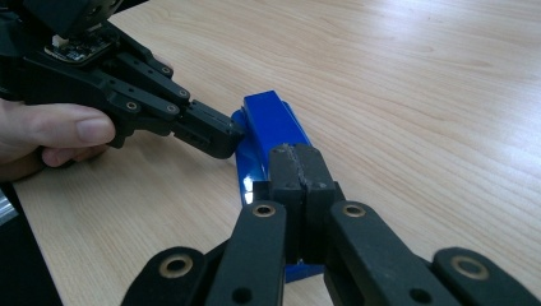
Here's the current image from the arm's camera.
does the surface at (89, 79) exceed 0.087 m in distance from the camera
Yes
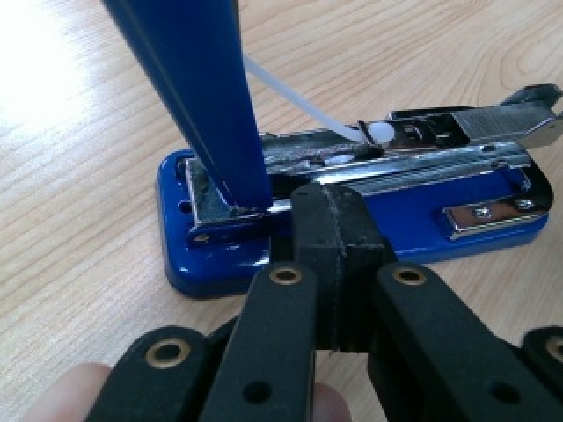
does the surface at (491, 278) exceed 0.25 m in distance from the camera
No
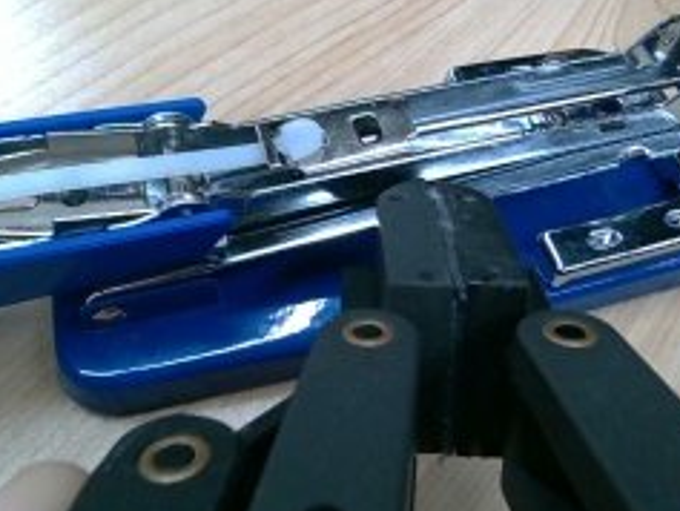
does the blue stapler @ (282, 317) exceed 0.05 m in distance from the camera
Yes
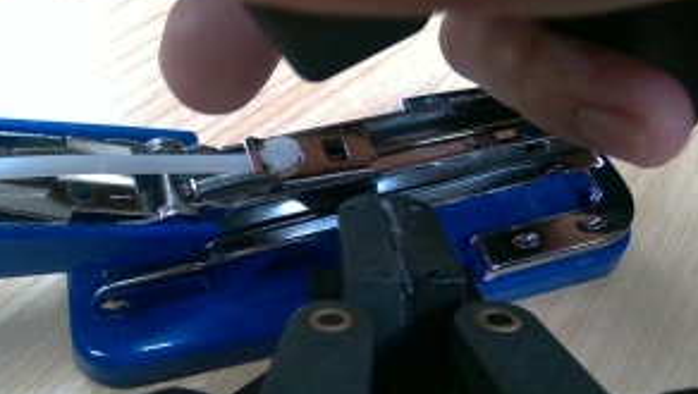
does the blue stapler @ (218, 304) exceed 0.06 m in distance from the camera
Yes
